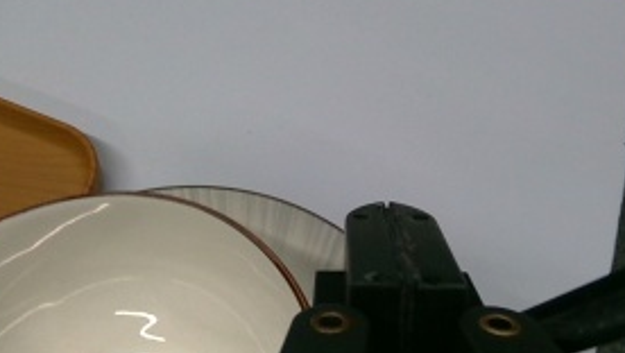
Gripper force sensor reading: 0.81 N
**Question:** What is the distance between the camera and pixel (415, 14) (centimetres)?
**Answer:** Approx. 29.6 centimetres

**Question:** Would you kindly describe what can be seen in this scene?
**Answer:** A pale, round, glossy dish with a brown rim sits at the lower left, overlapping another round dish with a streaky surface. Part of a brown, wood-like tray or board is visible at the left edge. A dark gripper reaches in from the bottom, and the surface behind everything is plain and light-coloured.

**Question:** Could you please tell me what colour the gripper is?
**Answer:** The gripper is black.

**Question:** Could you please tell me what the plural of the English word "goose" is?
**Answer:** The plural of "goose" is "geese".

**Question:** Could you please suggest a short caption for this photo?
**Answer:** A robot gripper beside round dishes and a wood-coloured tray on a pale surface.

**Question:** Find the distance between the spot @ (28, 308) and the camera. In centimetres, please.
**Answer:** Approx. 13.6 centimetres

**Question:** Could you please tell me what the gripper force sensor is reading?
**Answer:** The gripper force sensor is reading 0.81 N.

